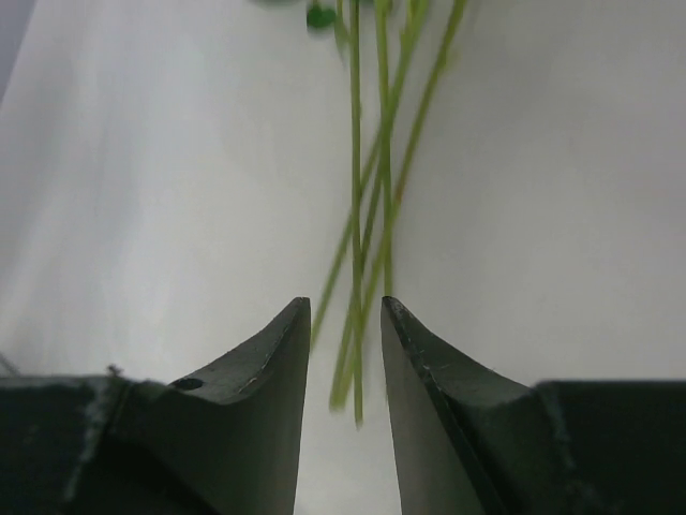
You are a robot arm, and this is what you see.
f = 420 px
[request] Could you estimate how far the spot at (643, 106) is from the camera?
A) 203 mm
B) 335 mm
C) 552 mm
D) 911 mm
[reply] A) 203 mm
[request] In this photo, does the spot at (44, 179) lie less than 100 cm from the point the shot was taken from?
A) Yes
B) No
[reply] A) Yes
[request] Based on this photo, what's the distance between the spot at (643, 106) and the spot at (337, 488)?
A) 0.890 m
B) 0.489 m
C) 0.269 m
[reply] C) 0.269 m
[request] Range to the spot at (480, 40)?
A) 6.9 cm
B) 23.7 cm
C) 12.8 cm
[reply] B) 23.7 cm
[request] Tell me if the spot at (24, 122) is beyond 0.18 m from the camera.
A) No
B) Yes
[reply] B) Yes
